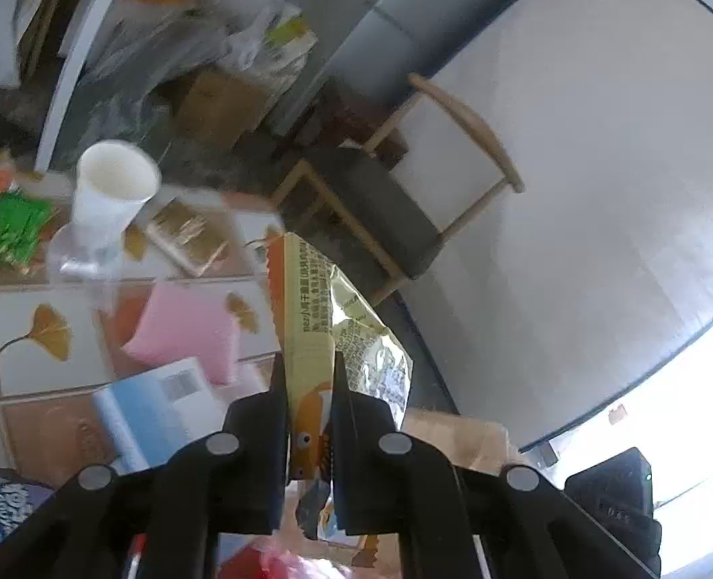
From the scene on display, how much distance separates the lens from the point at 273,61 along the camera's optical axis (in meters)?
1.484

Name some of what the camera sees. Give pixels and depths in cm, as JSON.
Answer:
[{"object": "green packet", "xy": [9, 228], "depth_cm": 23.5}, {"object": "pink sheet", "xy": [187, 332], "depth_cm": 33.9}, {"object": "white paper cup", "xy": [113, 194], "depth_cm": 29.5}, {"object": "wooden chair", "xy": [396, 214], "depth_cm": 104.4}, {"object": "tiled table", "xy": [19, 369], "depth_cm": 21.9}]

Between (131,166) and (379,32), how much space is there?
1.517m

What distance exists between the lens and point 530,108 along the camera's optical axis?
1354 millimetres

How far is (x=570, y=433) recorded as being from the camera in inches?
82.61

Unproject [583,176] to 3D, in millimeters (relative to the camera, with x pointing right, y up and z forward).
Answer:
(786, 368, 1227)

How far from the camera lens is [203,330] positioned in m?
0.354

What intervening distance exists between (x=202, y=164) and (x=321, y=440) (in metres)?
1.408

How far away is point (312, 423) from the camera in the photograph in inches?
3.80

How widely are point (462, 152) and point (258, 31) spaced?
1097 millimetres

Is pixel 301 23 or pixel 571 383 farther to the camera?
pixel 301 23

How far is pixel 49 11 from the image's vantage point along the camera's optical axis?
80.3 centimetres

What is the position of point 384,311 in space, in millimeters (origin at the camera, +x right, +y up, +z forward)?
(105, -81, 1534)

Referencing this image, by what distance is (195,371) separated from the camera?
0.843ft

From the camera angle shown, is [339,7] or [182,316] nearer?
[182,316]

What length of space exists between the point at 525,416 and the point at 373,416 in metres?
1.396

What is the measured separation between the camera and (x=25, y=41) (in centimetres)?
79.7

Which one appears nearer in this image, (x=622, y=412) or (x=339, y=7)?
(x=339, y=7)
